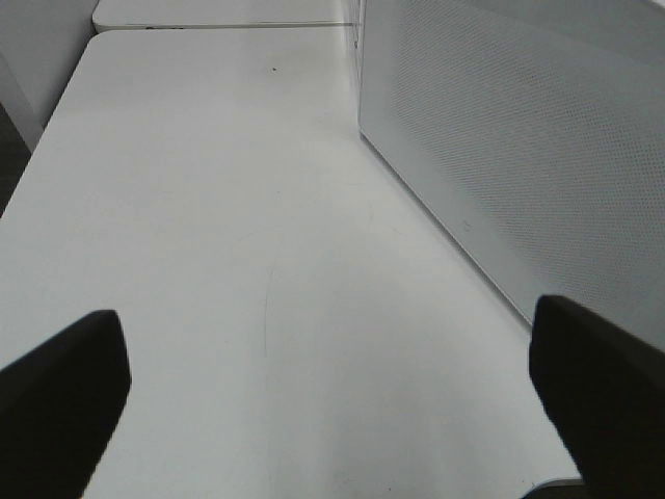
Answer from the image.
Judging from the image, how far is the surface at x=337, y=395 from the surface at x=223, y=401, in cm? 8
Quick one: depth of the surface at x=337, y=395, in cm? 37
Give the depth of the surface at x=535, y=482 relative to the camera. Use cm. 33
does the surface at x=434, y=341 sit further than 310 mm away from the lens Yep
